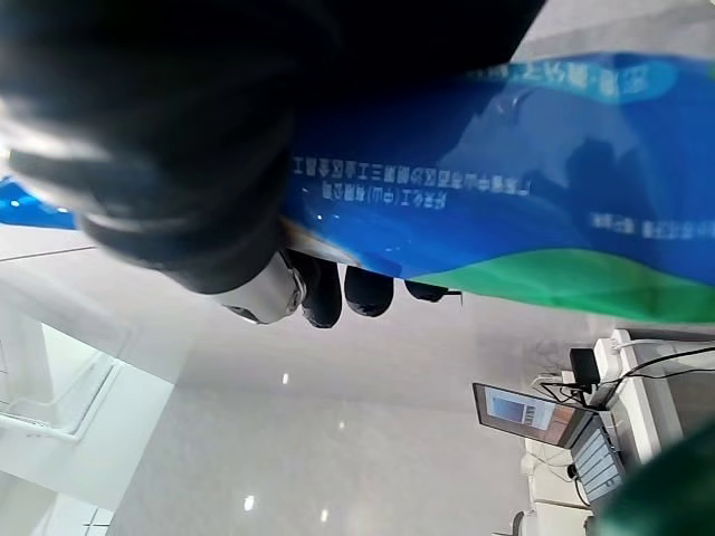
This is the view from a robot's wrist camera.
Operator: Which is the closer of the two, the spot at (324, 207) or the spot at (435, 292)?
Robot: The spot at (324, 207)
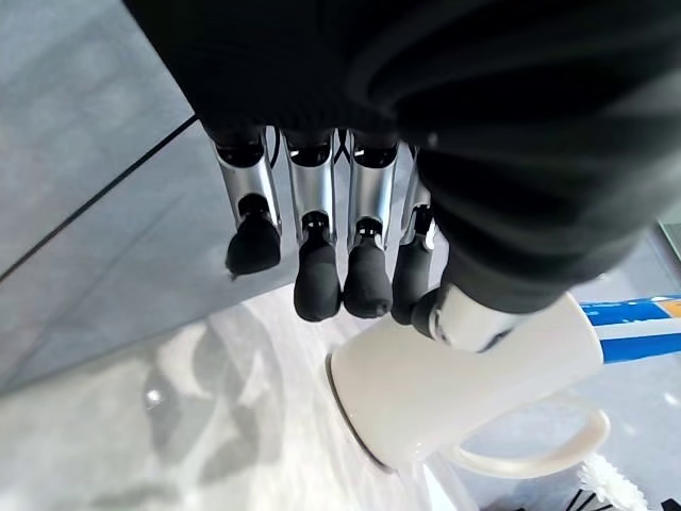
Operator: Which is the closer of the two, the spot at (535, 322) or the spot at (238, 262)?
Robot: The spot at (238, 262)
